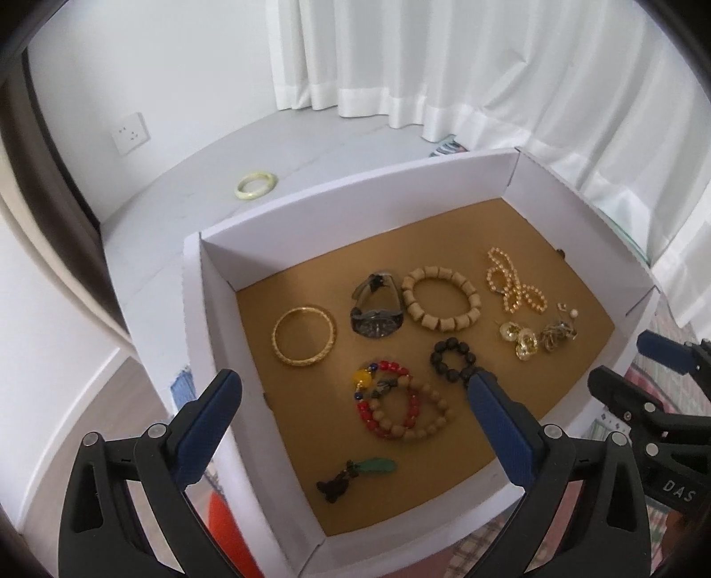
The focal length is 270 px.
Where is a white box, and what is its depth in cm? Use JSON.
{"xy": [287, 231], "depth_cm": 28.1}
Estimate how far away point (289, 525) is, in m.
0.125
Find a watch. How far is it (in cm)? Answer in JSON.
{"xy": [376, 323], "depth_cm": 25.6}
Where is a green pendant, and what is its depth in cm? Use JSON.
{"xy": [376, 464], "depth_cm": 19.8}
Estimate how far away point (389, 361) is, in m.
0.256
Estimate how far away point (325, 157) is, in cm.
50.5
